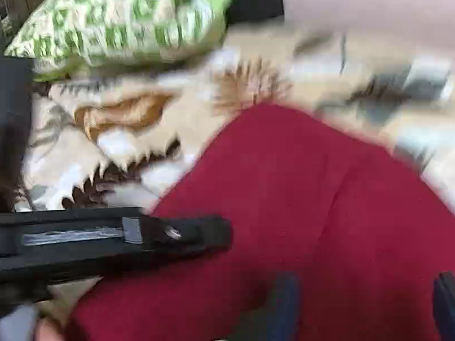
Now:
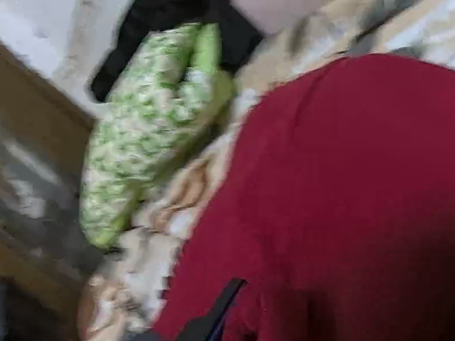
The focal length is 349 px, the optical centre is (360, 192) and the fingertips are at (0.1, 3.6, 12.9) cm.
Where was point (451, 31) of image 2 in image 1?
[452, 165]
